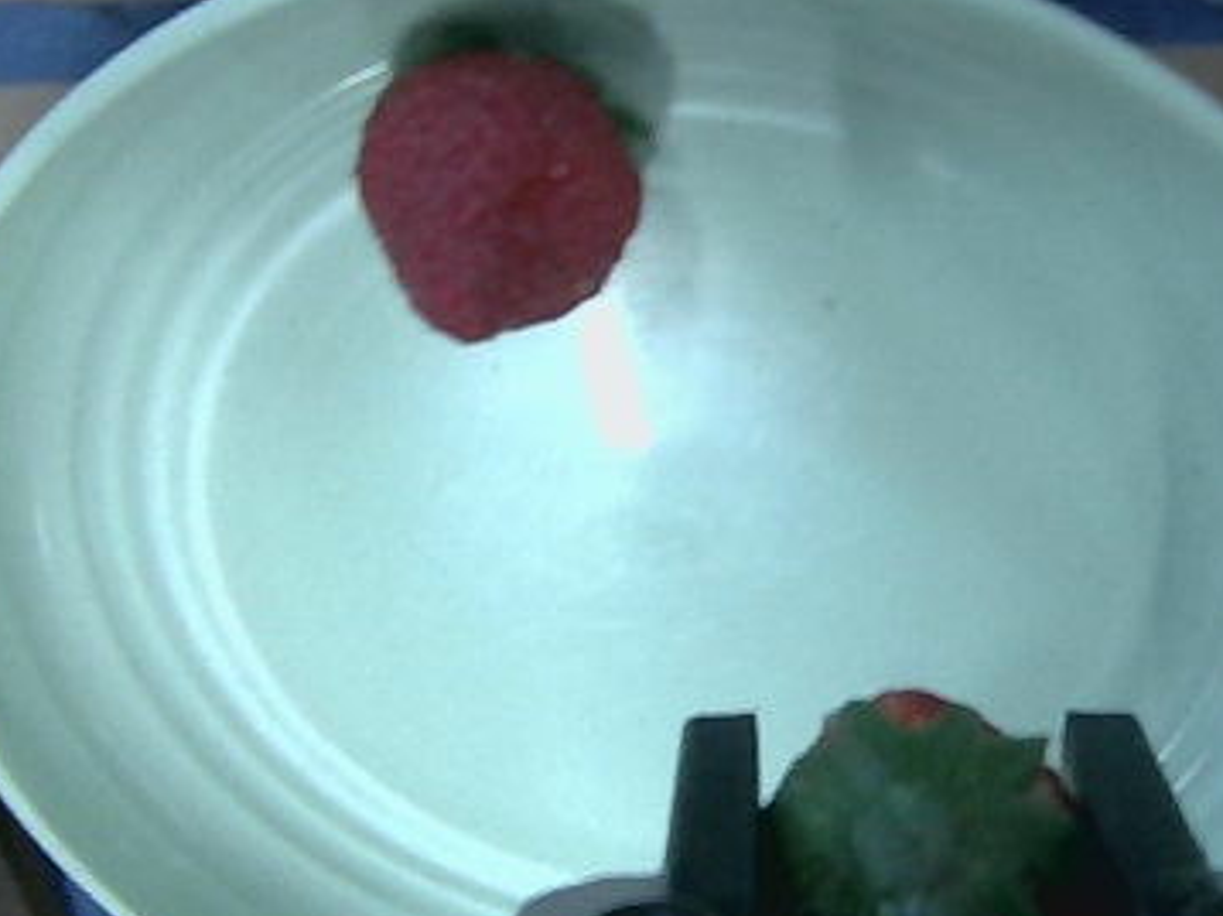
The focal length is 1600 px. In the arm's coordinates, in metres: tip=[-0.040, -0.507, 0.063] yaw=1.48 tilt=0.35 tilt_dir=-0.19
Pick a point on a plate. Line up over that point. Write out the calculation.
Plate: pixel (985, 384)
Going straight down, the gripper lands at: (917, 803)
Error right in the picture: about 0.009 m
Error up in the picture: about 0.013 m
Picture right, in the arm's axes = (cos(yaw), sin(yaw)) = (cos(1.48), sin(1.48)) = (0.091, 0.996)
Picture up, in the arm's axes = (-sin(yaw), cos(yaw)) = (-0.996, 0.091)
Move = error right * picture right + error up * picture up = 0.009 * (0.091, 0.996) + 0.013 * (-0.996, 0.091) = (-0.012, 0.010) m
Target = tip + move = (-0.040, -0.507) + (-0.012, 0.010) = (-0.052, -0.497) m
Distance to move = sqrt((-0.012)^2 + 0.010^2) = 0.016 m
Lined up before the move (within 0.02 m)? 0.016 < 0.02, so yes
